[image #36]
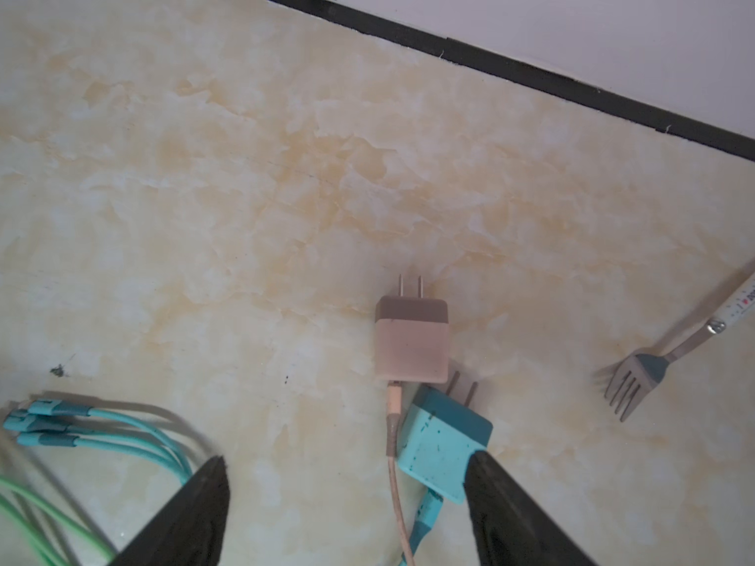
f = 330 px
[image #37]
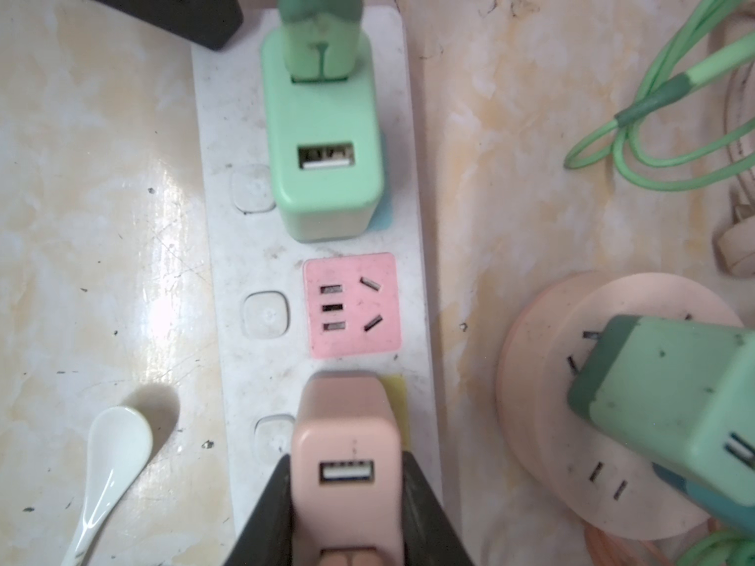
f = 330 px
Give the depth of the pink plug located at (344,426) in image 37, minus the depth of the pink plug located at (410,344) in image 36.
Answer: -4.5 inches.
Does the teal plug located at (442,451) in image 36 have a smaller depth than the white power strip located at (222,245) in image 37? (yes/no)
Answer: No.
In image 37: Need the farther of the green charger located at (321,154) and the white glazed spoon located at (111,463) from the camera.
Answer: The white glazed spoon.
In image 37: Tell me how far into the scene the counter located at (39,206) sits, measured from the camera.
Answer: 5.5 inches.
